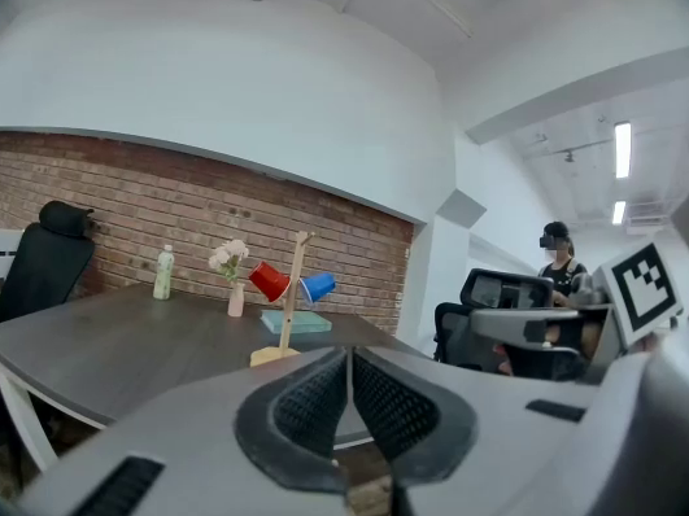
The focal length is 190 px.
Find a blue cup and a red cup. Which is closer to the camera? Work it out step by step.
Blue cup: pixel (319, 285), depth ≈ 45.8 cm
Red cup: pixel (267, 279), depth ≈ 40.2 cm
Comparison: 40.2 < 45.8
Closer: red cup
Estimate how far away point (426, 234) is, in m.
1.231
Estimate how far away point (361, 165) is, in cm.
104.4
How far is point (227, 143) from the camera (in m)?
0.765
